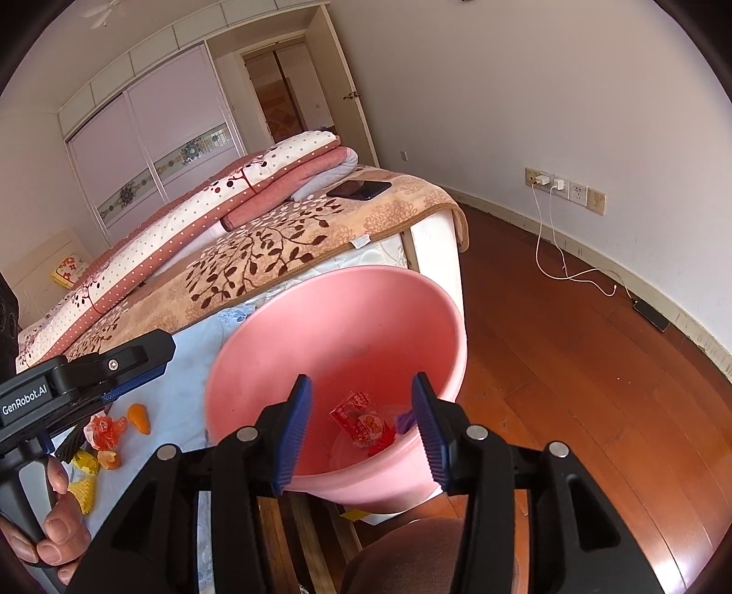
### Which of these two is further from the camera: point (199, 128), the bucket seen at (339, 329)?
point (199, 128)

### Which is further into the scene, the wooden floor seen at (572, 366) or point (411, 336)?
the wooden floor seen at (572, 366)

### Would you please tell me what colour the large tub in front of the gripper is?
The tub is pink.

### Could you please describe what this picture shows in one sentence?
A hand-held gripper reaches toward a large round tub with a few small items inside, in a bedroom with a bed, a wardrobe and a wooden floor.

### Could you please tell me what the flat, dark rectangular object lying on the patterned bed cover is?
It looks like a mobile phone or small tablet.

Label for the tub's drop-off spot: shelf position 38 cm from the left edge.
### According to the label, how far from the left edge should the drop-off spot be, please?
38 cm

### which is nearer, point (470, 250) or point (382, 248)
point (382, 248)

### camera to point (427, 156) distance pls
1.715 m

